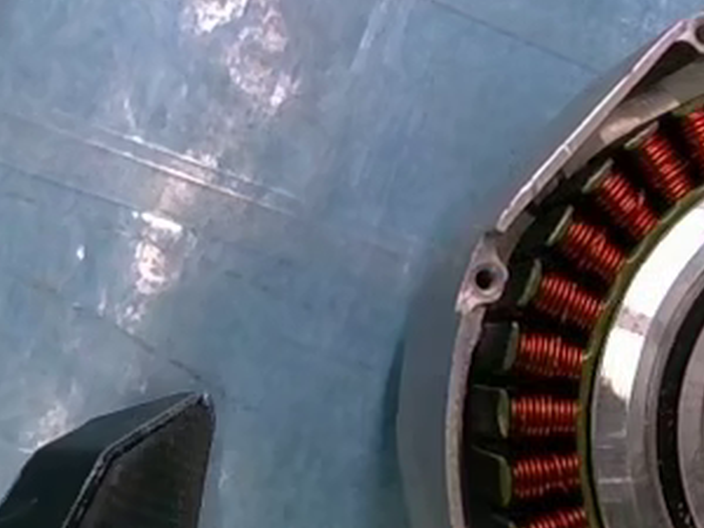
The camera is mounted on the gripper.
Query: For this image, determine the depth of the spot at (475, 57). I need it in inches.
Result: 5.1 in.
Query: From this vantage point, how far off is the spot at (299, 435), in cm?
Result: 11.9 cm.
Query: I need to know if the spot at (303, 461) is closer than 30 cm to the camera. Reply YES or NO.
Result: YES.
